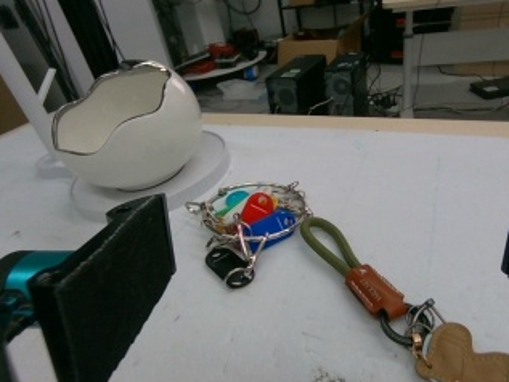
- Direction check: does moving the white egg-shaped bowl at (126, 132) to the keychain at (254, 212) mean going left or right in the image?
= right
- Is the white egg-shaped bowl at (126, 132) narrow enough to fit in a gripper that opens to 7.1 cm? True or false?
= False
